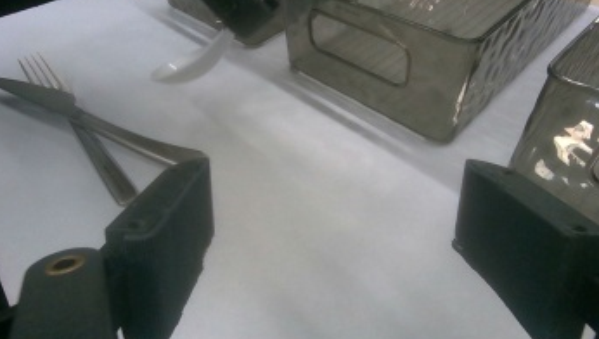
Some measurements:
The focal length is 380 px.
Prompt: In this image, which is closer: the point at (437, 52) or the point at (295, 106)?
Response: point at (437, 52)

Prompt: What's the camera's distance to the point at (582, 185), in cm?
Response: 18.3

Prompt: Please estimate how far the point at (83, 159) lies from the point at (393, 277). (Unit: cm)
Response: 21.7

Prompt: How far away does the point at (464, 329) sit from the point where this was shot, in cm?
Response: 17.0

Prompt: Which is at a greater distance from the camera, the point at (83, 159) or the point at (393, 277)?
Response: point at (83, 159)

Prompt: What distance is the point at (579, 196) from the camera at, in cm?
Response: 18.7

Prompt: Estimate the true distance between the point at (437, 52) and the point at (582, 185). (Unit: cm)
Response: 9.8

